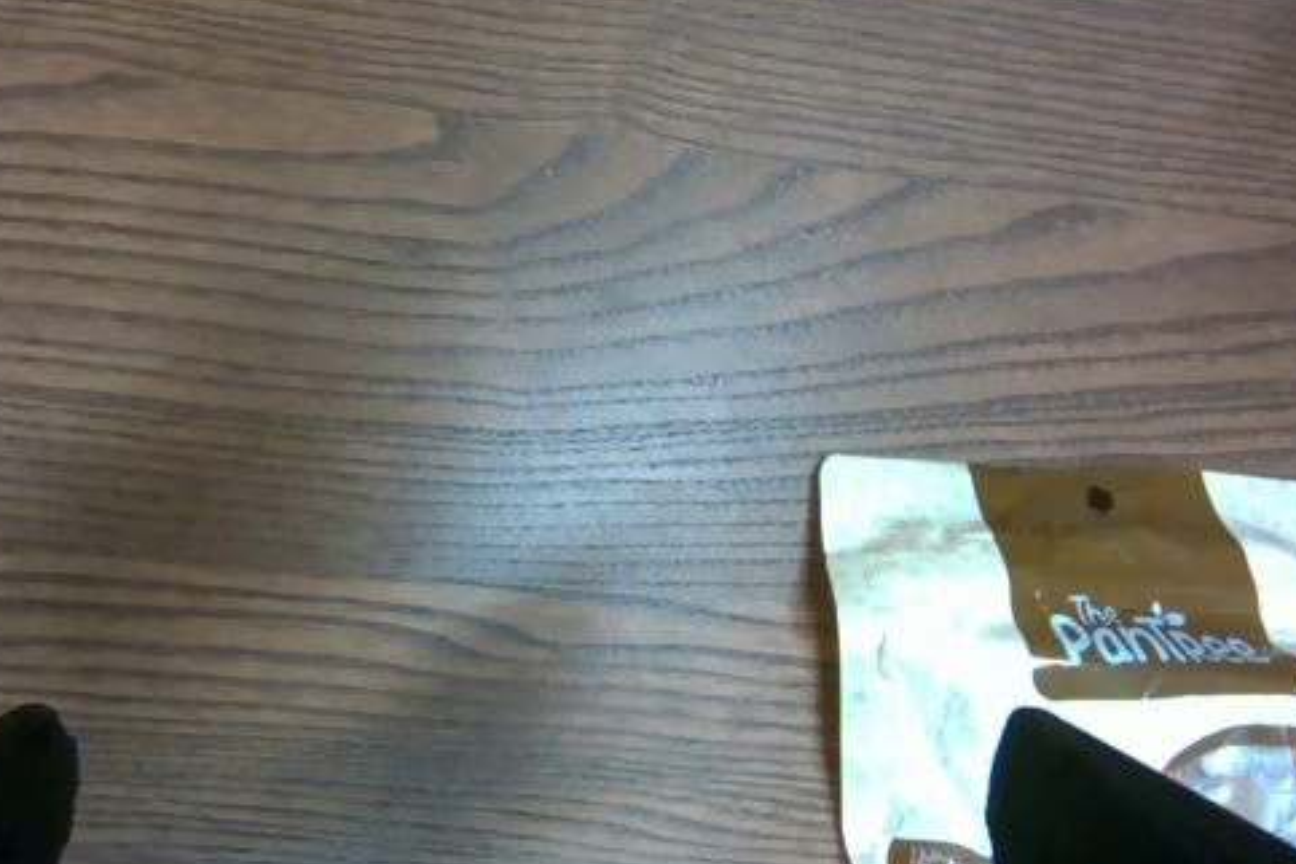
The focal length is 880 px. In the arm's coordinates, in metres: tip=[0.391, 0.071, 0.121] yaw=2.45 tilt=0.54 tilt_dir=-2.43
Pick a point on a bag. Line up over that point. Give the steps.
Bag: at (1141, 602)
Where the gripper would land: (464, 618)
Gap right in the image ≈ 0.174 m
Gap up in the image ≈ 0.006 m
Image right, in the arm's axes = (cos(yaw), sin(yaw)) = (cos(2.45), sin(2.45)) = (-0.770, 0.638)
Image up, in the arm's axes = (-sin(yaw), cos(yaw)) = (-0.638, -0.770)
Move = gap right × image right + gap up × image up = 0.174 × (-0.770, 0.638) + 0.006 × (-0.638, -0.770) = (-0.138, 0.106) m
New position = tip + move = (0.391, 0.071) + (-0.138, 0.106) = (0.253, 0.177) m
Distance to move = √((-0.138)² + 0.106²) = 0.174 m
Lined up already (within 0.02 m)? 0.174 ≥ 0.02, so no
